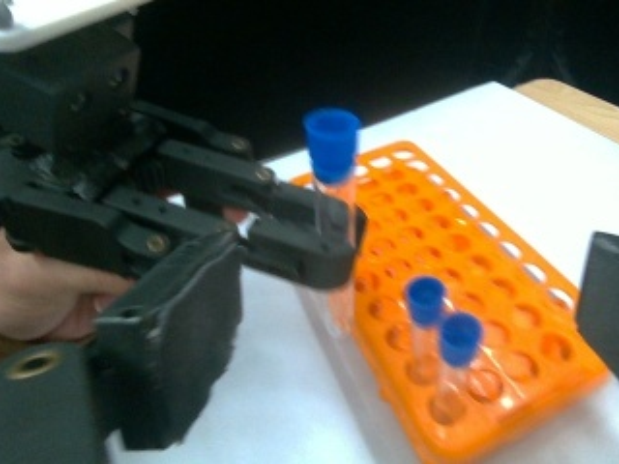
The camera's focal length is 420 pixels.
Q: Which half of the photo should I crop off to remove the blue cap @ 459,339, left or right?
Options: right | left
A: right
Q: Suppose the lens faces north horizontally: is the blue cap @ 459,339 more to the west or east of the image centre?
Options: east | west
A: east
